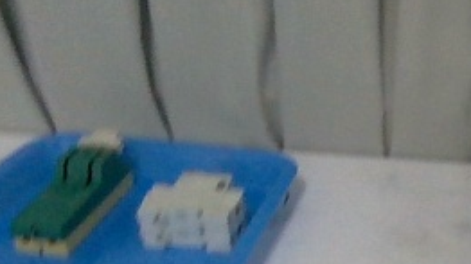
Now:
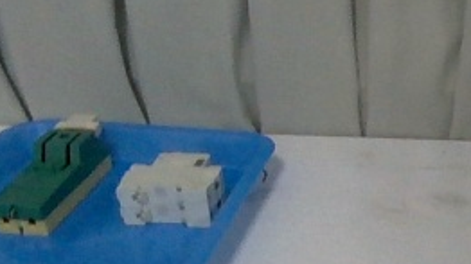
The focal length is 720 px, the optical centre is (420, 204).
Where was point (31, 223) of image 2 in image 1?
[51, 243]
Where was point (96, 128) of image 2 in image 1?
[118, 145]
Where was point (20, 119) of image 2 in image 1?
[44, 131]
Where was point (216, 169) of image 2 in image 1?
[238, 193]
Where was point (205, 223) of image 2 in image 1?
[225, 249]
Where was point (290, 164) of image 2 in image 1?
[313, 185]
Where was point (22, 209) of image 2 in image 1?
[43, 228]
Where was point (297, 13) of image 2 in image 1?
[324, 33]
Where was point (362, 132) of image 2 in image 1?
[386, 153]
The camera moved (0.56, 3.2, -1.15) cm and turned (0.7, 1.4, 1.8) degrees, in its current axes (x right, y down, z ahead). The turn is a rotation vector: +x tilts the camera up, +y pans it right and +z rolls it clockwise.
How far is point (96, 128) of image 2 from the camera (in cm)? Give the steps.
Match in image 1: (118, 145)
Lens distortion: small
Without the rotation = (118, 145) rotated by (-0.7, -1.4, -1.8) degrees = (96, 163)
Disparity in y = 163 - 128 = 35 px
Pixels from centre = 163 - 204 = -41 px
Depth = (focal length * move down - pixels from centre * move ahead) / disparity = (720 * 3.2 - (-41) * (-1.15)) / 35 = (2304 - 47.15) / 35 = 2256.85 / 35 = 64.5 cm
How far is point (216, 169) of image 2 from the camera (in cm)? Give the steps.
Match in image 1: (238, 193)
Lens distortion: small
Without the rotation = (238, 193) rotated by (-0.7, -1.4, -1.8) degrees = (219, 208)
Disparity in y = 208 - 169 = 39 px
Pixels from centre = 208 - 204 = 4 px
Depth = (focal length * move down - pixels from centre * move ahead) / disparity = (720 * 3.2 - 4 * (-1.15)) / 39 = (2304 - (-4.6)) / 39 = 2308.6 / 39 = 59.2 cm
